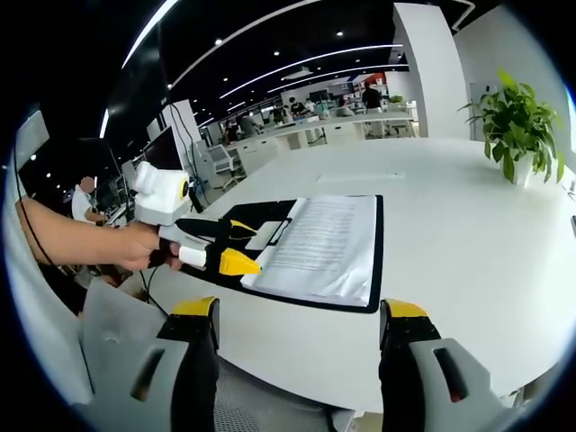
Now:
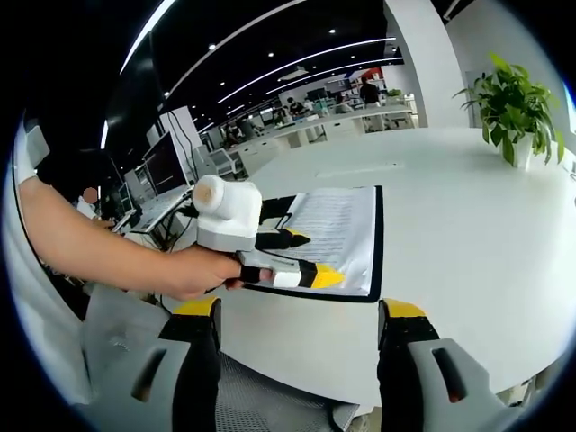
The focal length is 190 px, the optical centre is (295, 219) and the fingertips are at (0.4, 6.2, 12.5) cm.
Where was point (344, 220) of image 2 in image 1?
[344, 228]
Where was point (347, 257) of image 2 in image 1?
[348, 266]
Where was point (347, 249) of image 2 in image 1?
[348, 258]
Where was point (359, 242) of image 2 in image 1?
[359, 252]
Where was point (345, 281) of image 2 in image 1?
[344, 290]
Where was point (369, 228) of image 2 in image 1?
[369, 237]
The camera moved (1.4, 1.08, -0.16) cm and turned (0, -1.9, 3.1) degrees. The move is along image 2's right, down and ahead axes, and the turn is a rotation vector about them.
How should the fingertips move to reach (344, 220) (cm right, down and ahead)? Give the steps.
In image 1: (344, 228)
Lens distortion: small
With the camera's turn undone = (344, 228) rotated by (0, 1.9, -3.1) degrees = (351, 225)
Parallax in x = 351 − 344 = 7 px, too small to triangulate
Estimated depth ≈ 35.9 cm
Right of the camera ≈ 9.4 cm
Down from the camera ≈ 0.0 cm
From the fingertips = (right, down, depth) − fingertips = (9.4, 0.0, 35.9) − (0.4, 6.2, 12.5) = (9.0, -6.2, 23.4) cm
Between the fingers? no
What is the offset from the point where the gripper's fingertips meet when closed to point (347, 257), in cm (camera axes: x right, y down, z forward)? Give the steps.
In image 1: (348, 266)
Lens distortion: small
With the camera's turn undone = (348, 266) rotated by (0, 1.9, -3.1) degrees = (357, 263)
Parallax in x = 357 − 347 = 10 px
Pixels from centre = 357 − 295 = 62 px
Depth = (focal length × move right − pixels from centre × move ahead) ÷ parallax = (190 × 1.4 − 62 × (-0.16)) ÷ 10 = (266 − (-9.92)) ÷ 10 = 275.92 ÷ 10 = 27.6 cm
Right of the camera ≈ 7.9 cm
Down from the camera ≈ 5.6 cm
From the fingertips = (right, down, depth) − fingertips = (7.9, 5.6, 27.6) − (0.4, 6.2, 12.5) = (7.5, -0.6, 15.1) cm
Between the fingers? no
